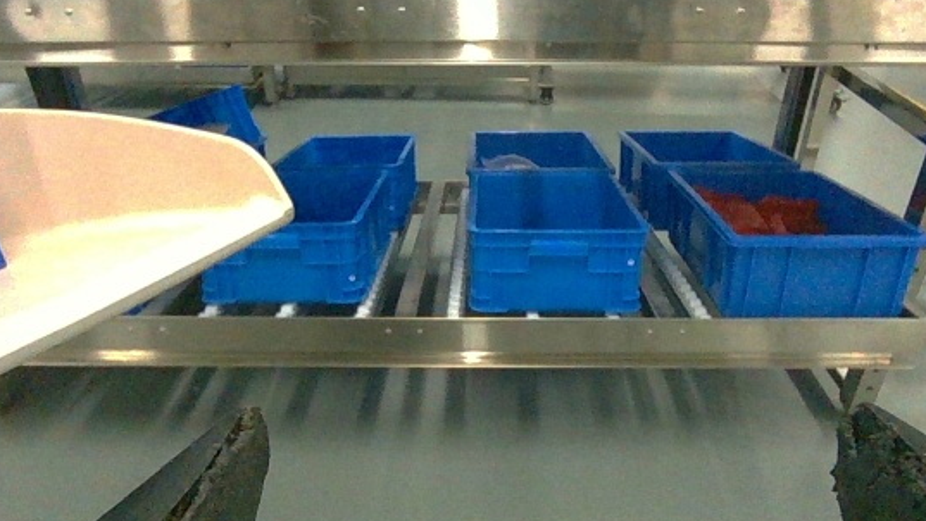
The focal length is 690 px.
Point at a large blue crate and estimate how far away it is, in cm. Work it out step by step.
Position in the image: (569, 264)
Opposite edges: (469, 241), (644, 241)
Apparent span = 644 - 469 = 175 px
Physical span ≈ 30.9 cm
Depth = focal length · physical span / apparent span = 690 · 30.9 / 175 = 121.8 cm
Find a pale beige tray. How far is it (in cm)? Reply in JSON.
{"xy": [109, 209], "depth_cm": 30.3}
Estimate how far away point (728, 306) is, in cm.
125.3
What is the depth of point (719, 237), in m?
1.259
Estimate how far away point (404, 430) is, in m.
1.478
